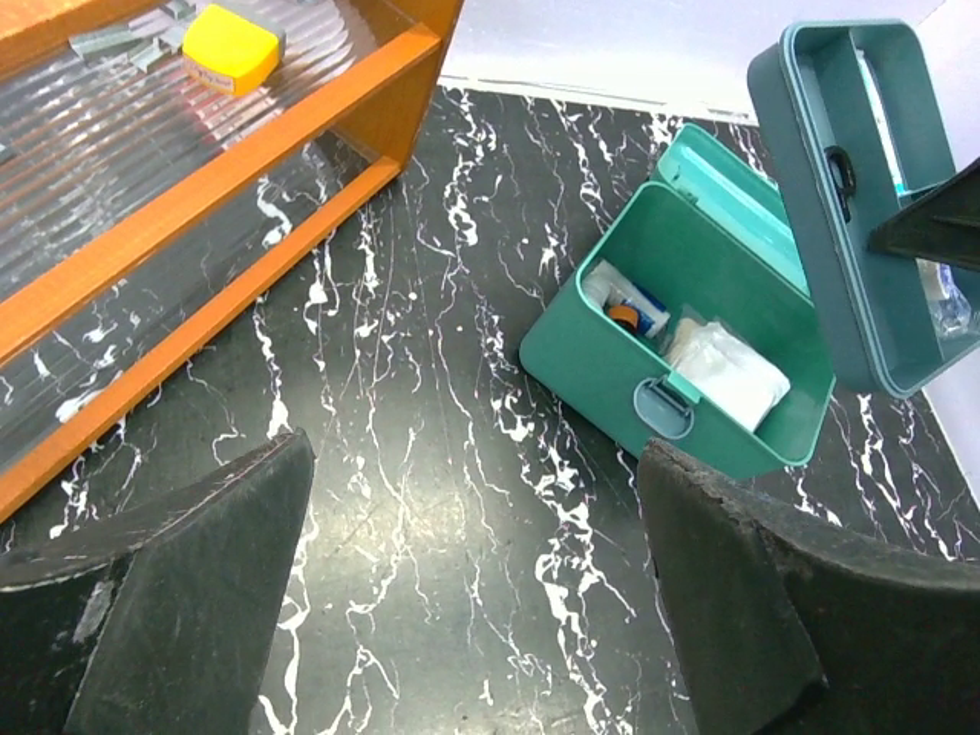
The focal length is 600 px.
Is the yellow block at pixel [230, 43] positioned less than 70 centimeters from the arm's fingertips? Yes or no?
yes
